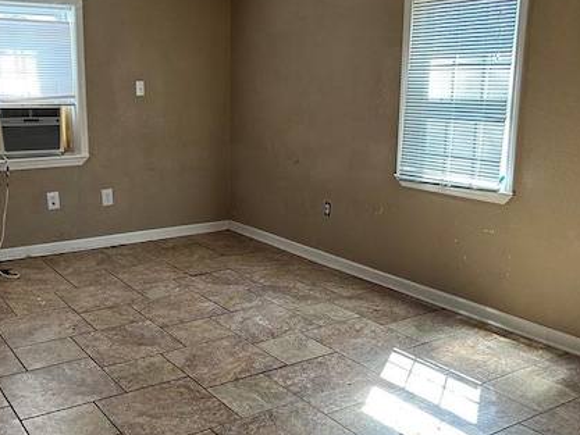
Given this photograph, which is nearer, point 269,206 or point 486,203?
point 486,203

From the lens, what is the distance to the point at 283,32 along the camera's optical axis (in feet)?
16.0

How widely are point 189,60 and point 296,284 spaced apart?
217cm

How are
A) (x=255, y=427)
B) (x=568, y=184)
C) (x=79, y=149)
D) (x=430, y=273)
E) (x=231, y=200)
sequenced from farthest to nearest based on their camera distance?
1. (x=231, y=200)
2. (x=79, y=149)
3. (x=430, y=273)
4. (x=568, y=184)
5. (x=255, y=427)

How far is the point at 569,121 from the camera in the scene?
3221 millimetres

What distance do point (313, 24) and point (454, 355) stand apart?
2529 mm

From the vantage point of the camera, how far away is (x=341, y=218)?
460 cm

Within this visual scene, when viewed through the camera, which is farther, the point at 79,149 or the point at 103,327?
the point at 79,149

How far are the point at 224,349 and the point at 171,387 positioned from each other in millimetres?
465

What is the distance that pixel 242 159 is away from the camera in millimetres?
5518

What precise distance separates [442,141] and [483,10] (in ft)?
2.44

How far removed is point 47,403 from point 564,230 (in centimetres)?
258

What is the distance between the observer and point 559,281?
3376 millimetres

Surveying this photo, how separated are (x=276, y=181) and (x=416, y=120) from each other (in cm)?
155

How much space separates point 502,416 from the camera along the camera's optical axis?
8.99 feet

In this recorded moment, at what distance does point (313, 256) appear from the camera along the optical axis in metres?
4.89

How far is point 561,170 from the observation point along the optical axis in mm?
3284

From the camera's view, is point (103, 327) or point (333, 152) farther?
point (333, 152)

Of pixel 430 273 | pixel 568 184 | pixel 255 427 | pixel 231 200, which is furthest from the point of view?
pixel 231 200

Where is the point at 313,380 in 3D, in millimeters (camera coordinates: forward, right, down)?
(2983, 105, 748)

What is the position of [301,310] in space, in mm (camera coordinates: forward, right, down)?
(3850, 62, 555)

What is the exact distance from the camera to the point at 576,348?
11.0 ft

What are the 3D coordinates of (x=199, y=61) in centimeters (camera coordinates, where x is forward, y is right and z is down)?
(531, -76, -131)
